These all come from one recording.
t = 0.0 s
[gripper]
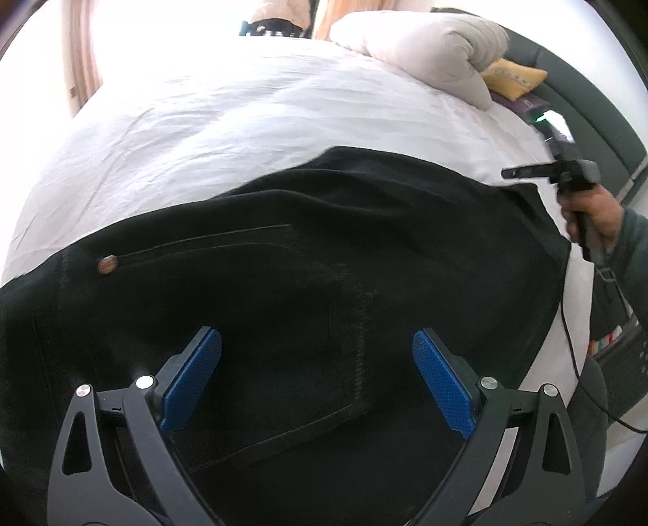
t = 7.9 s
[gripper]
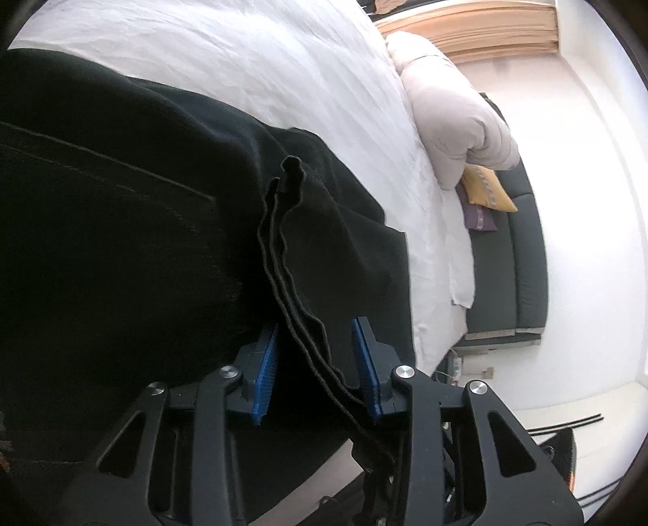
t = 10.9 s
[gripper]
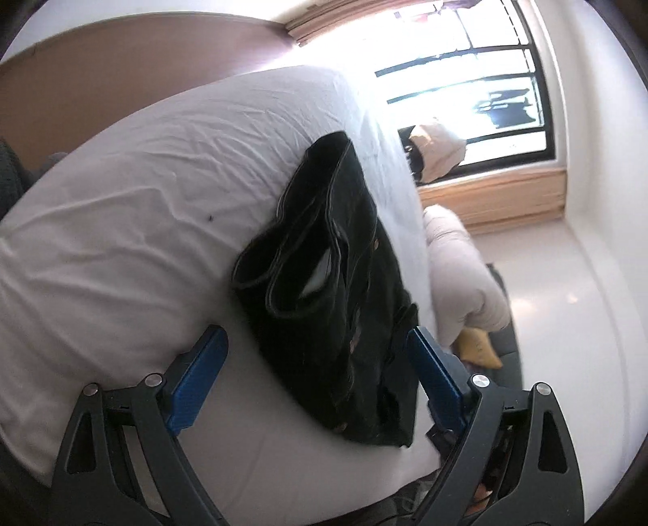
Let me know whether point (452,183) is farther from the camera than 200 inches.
no
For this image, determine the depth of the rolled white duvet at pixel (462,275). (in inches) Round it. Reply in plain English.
Looks like 45 inches.
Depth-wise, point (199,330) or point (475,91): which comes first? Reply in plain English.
Point (199,330), it seems.
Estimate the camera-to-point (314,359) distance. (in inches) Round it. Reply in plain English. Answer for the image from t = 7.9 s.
The camera is 4 inches from point (314,359).
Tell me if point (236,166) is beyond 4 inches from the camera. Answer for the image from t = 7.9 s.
yes
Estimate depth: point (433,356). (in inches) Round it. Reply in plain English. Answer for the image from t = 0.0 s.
Looks like 4 inches.
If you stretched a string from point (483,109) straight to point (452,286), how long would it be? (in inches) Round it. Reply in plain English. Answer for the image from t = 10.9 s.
Best guess: 84 inches.
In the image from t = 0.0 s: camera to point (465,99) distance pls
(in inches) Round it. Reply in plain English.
About 28 inches.
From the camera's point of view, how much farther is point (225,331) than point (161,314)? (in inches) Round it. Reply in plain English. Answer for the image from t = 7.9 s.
1 inch more distance.
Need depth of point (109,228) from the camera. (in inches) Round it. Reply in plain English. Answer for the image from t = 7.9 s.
3 inches or so.
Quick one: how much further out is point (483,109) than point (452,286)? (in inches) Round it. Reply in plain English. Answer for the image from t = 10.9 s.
Close to 26 inches.
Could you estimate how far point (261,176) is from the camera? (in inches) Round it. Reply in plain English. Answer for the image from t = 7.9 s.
Approximately 6 inches.
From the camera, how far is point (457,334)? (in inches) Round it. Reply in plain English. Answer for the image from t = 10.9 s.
It's roughly 43 inches from the lens.
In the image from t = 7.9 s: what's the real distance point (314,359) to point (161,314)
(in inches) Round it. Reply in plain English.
Straight line: 3 inches.
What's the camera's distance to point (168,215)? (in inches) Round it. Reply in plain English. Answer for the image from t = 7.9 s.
It's 4 inches away.
